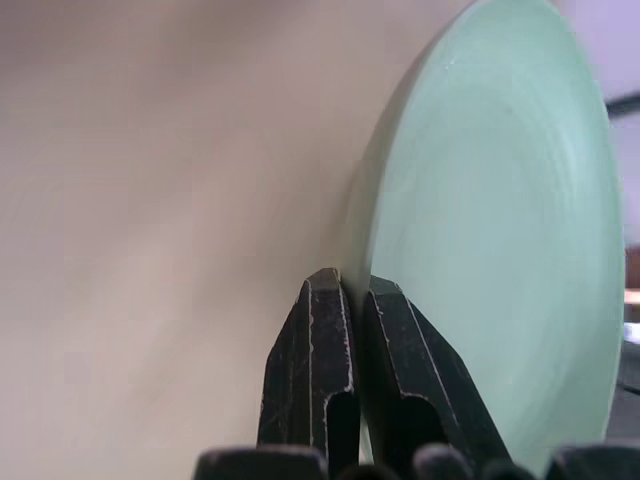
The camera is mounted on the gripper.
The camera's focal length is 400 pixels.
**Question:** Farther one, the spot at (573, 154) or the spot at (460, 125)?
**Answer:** The spot at (573, 154)

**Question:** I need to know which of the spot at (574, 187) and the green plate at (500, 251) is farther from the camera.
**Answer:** The spot at (574, 187)

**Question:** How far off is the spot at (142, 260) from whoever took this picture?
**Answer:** 146 mm

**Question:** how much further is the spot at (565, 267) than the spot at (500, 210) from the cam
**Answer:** 30 mm

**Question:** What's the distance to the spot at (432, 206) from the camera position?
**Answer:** 133 mm

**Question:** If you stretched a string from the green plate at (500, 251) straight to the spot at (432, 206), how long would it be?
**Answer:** 48 mm

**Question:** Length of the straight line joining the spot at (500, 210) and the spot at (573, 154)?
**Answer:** 59 mm

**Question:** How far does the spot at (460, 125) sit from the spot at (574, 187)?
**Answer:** 90 mm

